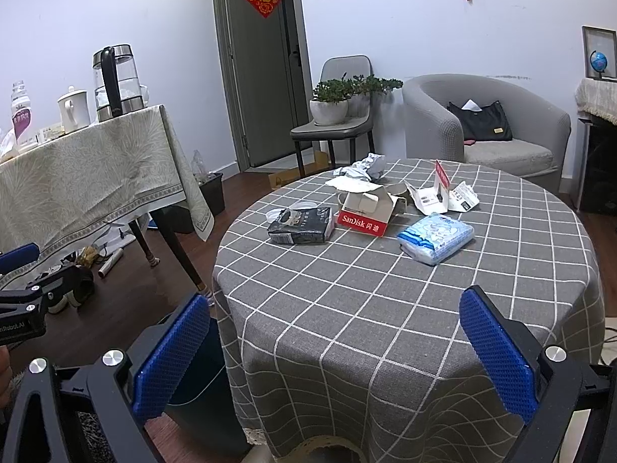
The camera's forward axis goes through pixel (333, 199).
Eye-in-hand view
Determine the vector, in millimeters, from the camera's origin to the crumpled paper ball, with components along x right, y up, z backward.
53, 53, -495

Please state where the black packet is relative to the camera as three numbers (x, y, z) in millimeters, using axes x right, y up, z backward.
-39, -32, -364

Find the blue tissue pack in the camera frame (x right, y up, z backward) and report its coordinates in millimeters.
107, -38, -306

